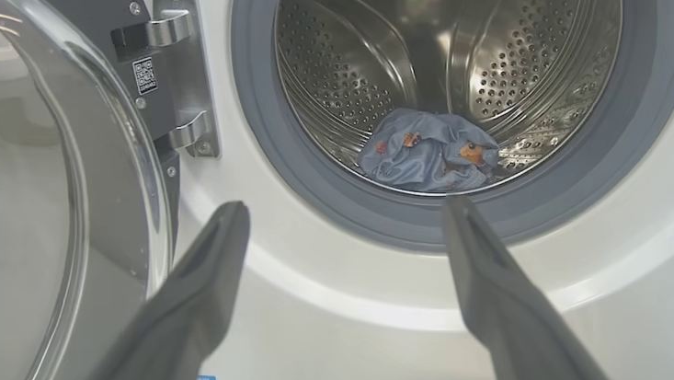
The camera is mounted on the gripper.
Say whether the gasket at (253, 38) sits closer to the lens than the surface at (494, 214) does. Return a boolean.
True
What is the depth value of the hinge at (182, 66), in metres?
About 0.306m.
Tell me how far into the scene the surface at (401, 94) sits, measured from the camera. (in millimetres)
Somewhere near 605mm.
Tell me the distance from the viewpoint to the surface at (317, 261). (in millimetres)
415mm, roughly.
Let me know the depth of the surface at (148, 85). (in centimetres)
Estimated at 27.4cm.
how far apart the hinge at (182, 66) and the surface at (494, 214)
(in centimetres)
27.8cm
